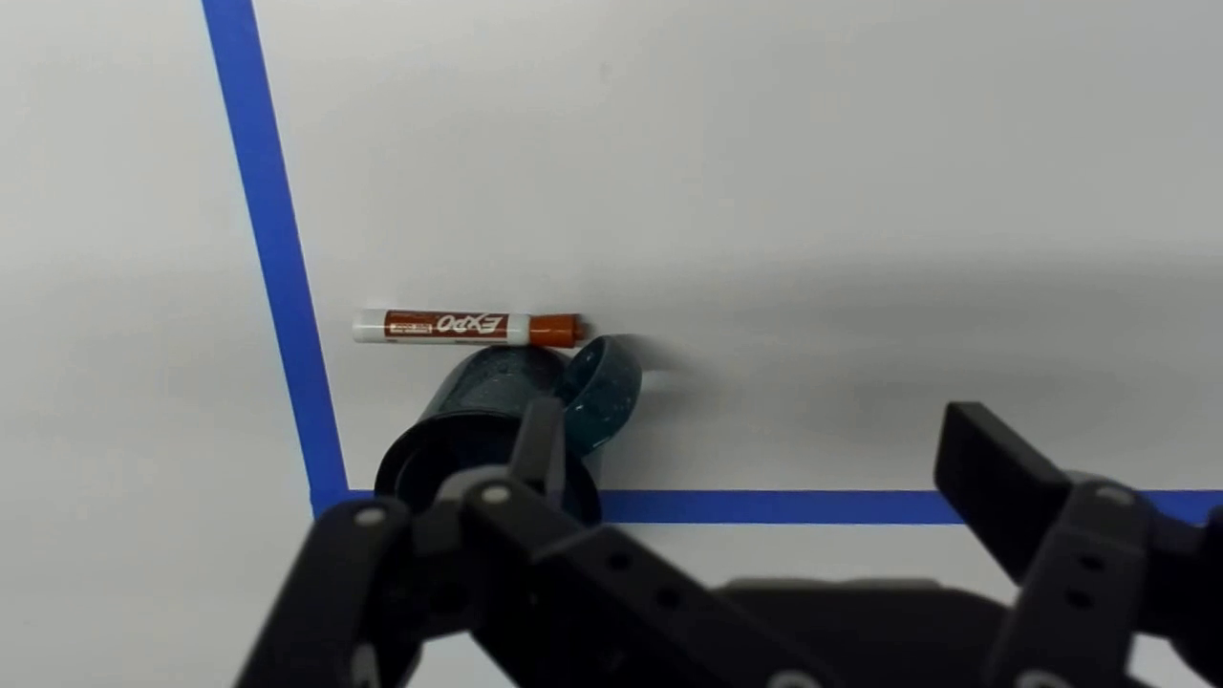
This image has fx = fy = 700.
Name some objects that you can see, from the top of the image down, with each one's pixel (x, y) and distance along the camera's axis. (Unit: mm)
- orange Expo marker: [380, 326]; 377 mm
- dark teal mug: [474, 417]; 286 mm

